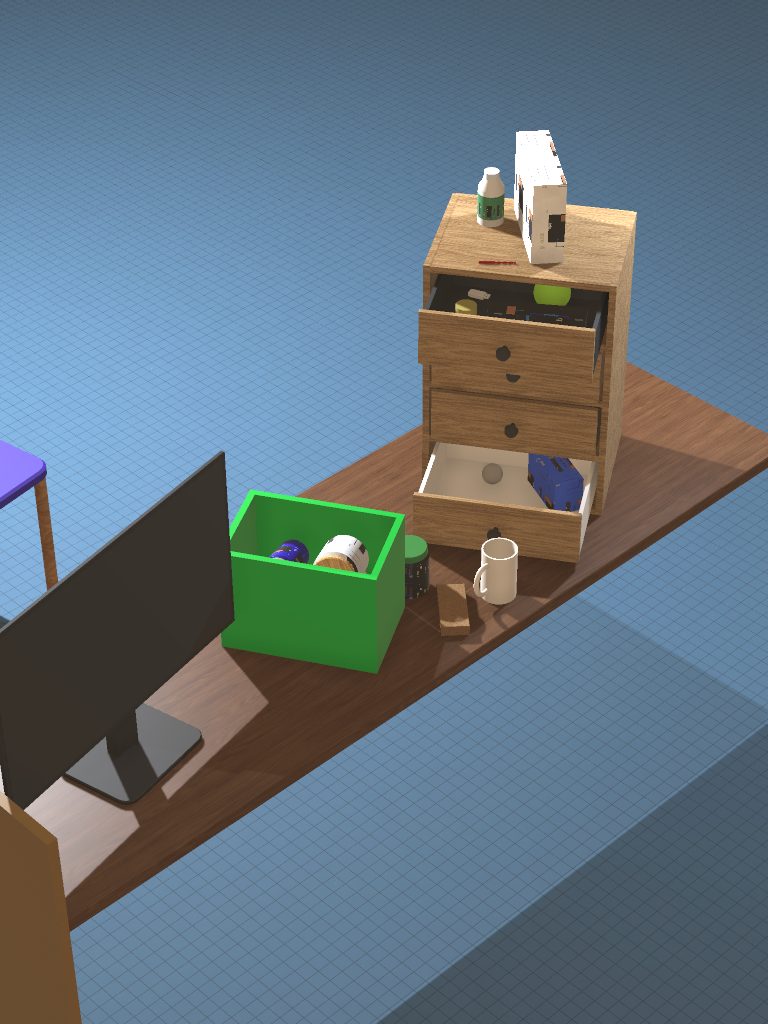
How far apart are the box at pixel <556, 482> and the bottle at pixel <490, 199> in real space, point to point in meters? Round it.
Around 0.6 m.
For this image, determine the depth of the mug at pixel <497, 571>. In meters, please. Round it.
Around 4.2 m.
